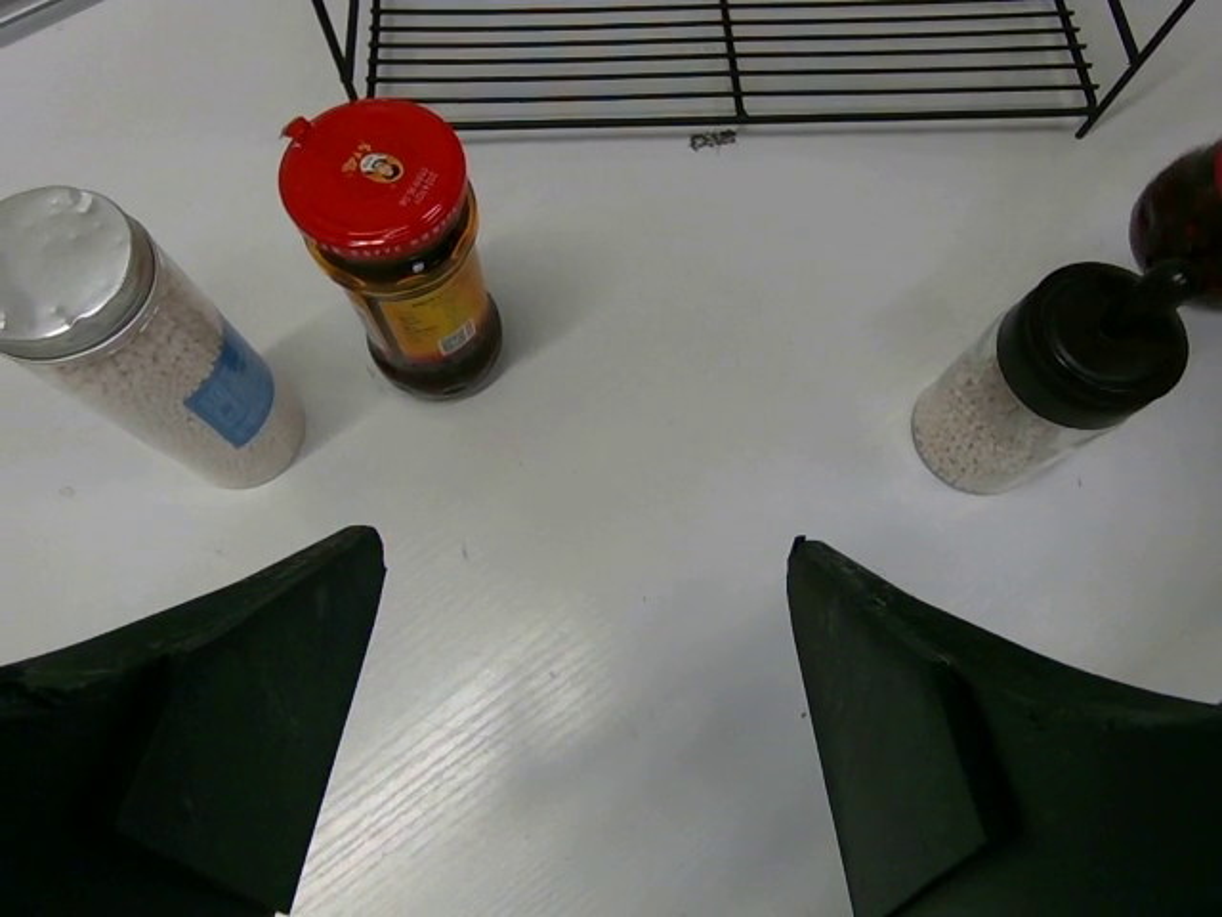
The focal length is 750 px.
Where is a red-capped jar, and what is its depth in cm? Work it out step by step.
Position in the image: (375, 190)
Endpoints: (324, 268), (476, 232)
Size in pixels = sqrt((476 - 324)^2 + (268 - 232)^2) = 156 px
Physical size ≈ 5.8 cm
Distance = focal length * physical size / size in pixels = 750 * 5.8 / 156 = 27.9 cm
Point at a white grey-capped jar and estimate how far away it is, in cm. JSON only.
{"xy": [104, 316], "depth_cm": 23.0}
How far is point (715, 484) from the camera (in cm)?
36.9
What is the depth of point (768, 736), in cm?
33.1
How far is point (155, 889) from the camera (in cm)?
8.1
